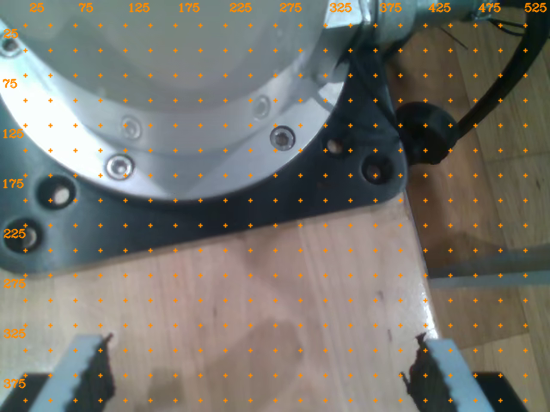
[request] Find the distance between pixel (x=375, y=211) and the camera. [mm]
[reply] 195 mm
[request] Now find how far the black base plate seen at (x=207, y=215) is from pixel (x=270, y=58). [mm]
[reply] 70 mm
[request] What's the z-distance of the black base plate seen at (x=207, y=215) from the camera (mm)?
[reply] 181 mm
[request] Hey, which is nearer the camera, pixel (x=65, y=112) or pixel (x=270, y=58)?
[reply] pixel (x=270, y=58)
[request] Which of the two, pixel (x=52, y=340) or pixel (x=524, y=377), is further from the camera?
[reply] pixel (x=524, y=377)
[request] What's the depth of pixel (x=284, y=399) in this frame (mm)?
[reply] 182 mm
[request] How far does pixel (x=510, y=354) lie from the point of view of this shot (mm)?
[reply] 969 mm
